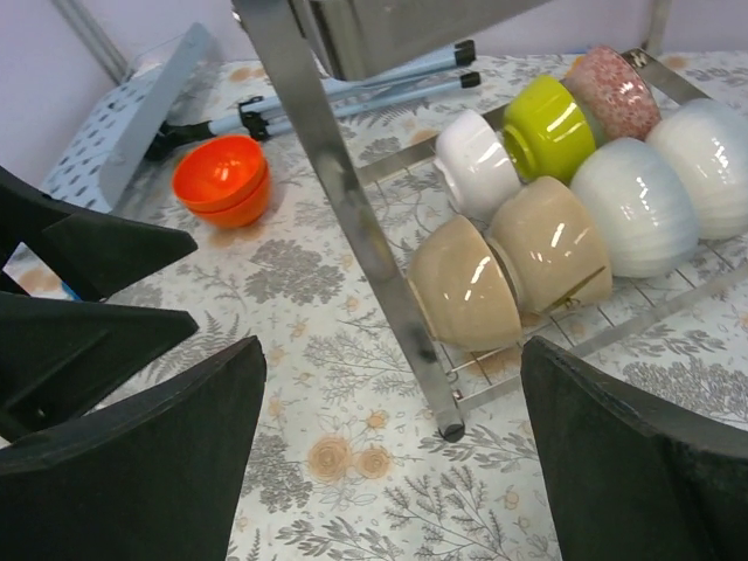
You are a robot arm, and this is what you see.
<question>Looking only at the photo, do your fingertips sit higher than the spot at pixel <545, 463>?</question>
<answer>Yes.</answer>
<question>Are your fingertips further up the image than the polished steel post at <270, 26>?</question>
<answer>No.</answer>
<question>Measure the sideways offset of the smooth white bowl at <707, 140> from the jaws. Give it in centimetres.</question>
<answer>About 23.6 cm right, I think.</answer>
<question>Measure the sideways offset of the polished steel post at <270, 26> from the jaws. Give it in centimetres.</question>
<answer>About 4.7 cm left, I think.</answer>
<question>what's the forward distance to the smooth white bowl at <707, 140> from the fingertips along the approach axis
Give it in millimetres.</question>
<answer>Around 243 mm forward.</answer>
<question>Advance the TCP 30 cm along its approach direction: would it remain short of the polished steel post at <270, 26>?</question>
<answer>No</answer>
